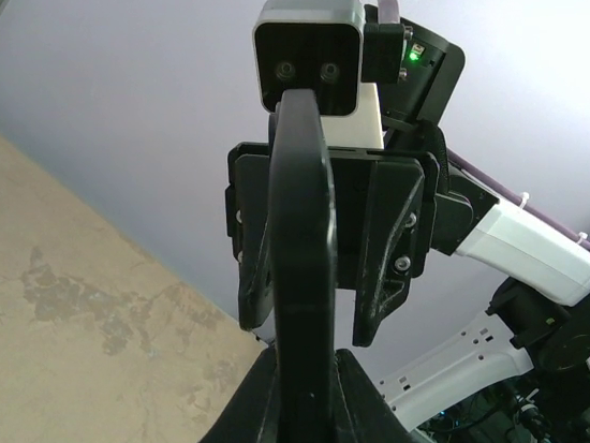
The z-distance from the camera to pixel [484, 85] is 25.9 inches.
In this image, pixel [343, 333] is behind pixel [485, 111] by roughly 5.6 inches.
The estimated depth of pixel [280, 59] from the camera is 6.8 inches.
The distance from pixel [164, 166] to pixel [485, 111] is 21.3 inches.
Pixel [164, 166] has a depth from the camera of 28.4 inches.
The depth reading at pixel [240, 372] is 25.0 inches.
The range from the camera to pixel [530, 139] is 26.7 inches.
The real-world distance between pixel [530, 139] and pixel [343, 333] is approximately 18.7 inches.
